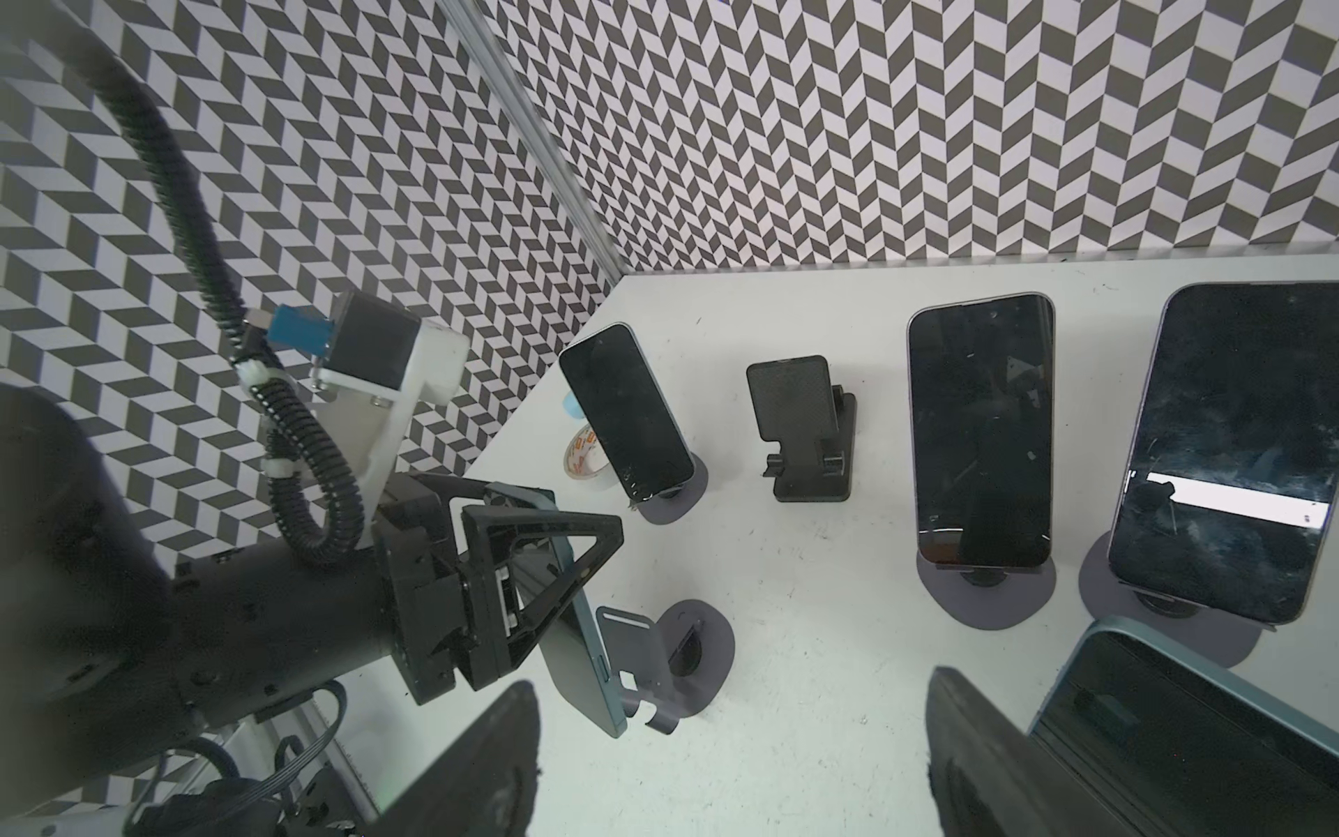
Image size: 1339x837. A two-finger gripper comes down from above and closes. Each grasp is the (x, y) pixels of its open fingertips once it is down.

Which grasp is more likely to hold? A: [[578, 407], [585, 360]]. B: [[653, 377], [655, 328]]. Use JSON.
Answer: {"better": "A", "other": "slips"}

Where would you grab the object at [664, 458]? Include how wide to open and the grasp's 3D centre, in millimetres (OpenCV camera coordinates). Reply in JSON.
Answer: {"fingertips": [[564, 386], [651, 347]], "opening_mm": 88, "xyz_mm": [-95, -59, 411]}

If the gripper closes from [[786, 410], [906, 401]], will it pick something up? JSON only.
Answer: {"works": false, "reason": "slips"}

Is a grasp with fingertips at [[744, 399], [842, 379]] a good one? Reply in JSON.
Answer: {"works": true}

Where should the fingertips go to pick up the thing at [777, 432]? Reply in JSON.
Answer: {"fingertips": [[741, 403], [845, 379]]}

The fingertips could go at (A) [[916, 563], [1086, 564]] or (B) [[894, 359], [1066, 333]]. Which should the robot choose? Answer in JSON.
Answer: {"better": "B", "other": "slips"}

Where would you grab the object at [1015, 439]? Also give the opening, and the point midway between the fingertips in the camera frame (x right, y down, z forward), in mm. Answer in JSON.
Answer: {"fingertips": [[895, 370], [1073, 354]], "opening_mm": 84, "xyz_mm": [144, -40, 256]}

